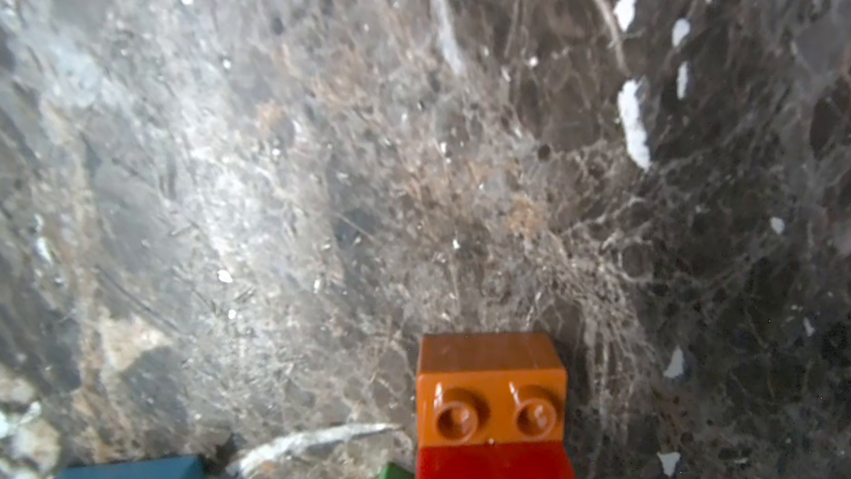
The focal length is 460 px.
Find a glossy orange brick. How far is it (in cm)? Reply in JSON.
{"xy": [490, 380], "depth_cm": 9.6}
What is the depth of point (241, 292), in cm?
10.5
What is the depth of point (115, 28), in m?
0.089
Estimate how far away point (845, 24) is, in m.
0.103
